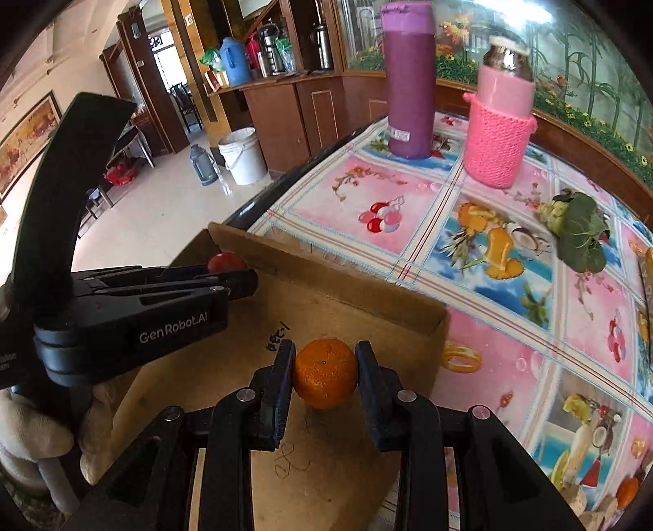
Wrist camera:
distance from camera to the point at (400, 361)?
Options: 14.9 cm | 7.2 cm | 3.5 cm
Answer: 14.9 cm
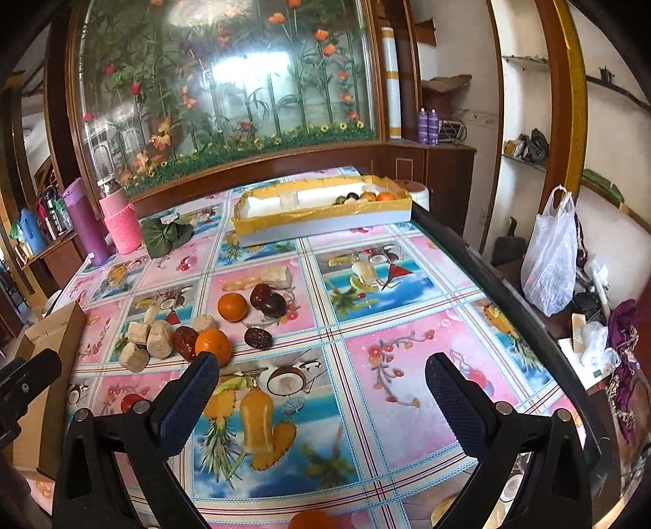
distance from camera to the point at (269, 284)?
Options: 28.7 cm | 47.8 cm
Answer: 28.7 cm
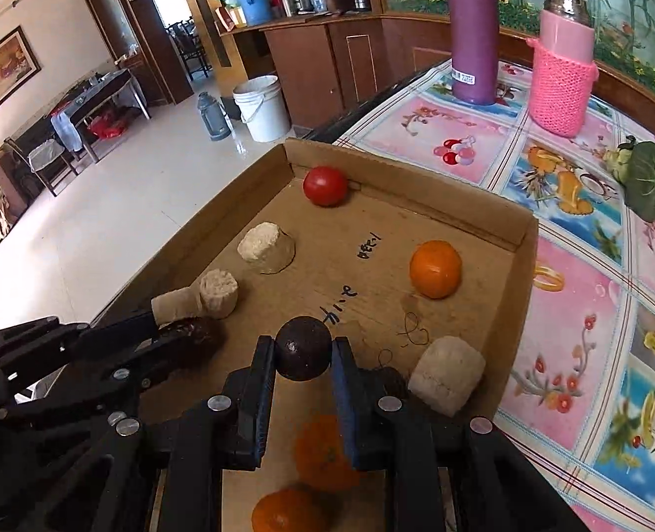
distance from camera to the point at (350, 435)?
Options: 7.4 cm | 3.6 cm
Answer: 7.4 cm
